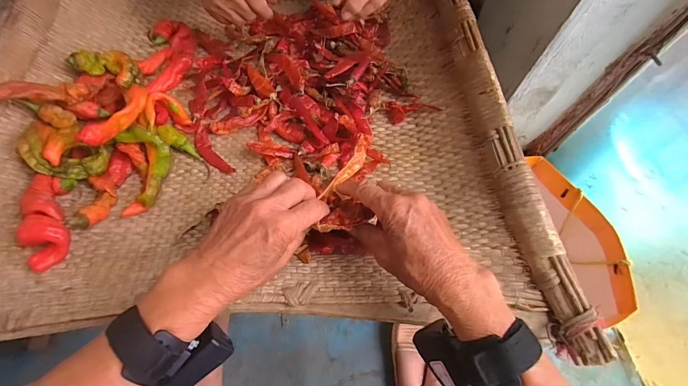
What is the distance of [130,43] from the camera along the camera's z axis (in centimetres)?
49.4

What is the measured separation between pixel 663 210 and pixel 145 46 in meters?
0.966

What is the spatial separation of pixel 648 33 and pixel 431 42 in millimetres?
449

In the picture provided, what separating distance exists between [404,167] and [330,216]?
16.3 cm

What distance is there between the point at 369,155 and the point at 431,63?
0.612ft

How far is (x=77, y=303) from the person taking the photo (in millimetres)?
302

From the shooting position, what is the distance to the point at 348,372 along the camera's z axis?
0.669 metres

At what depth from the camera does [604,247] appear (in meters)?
0.535

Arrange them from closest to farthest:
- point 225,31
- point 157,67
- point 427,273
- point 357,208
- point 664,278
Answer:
point 427,273 → point 357,208 → point 157,67 → point 225,31 → point 664,278

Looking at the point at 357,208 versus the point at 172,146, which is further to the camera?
the point at 172,146

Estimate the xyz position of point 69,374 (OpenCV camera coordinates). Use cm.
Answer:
(-17.7, 11.7, 21.5)

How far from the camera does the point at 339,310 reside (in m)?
0.332

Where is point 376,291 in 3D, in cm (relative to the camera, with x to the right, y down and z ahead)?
(3.3, 10.0, 33.8)

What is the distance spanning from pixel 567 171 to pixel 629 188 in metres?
0.159

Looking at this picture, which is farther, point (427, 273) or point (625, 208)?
point (625, 208)

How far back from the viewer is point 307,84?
18.85 inches

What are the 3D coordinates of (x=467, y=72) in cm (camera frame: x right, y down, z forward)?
(16.3, -15.9, 43.8)

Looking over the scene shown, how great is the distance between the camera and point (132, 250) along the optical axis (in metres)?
0.352

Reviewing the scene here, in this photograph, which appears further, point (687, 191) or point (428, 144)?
point (687, 191)

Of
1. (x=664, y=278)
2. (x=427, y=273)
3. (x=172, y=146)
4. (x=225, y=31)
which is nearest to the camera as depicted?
(x=427, y=273)

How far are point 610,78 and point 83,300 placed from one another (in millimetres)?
954

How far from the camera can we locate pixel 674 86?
611 mm

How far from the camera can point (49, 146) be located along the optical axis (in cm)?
34.8
